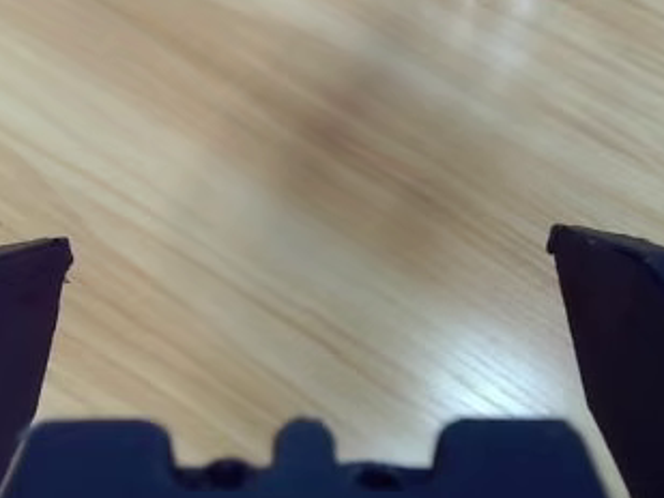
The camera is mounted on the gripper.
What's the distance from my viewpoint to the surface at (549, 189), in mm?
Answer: 298 millimeters
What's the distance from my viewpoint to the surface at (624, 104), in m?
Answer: 0.298 meters
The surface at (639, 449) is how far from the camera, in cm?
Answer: 9.3 centimeters
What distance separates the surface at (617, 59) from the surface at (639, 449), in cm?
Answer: 25.1 centimeters
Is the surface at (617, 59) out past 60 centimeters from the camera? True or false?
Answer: false
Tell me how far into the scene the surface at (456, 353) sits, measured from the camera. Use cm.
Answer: 29.7 centimeters
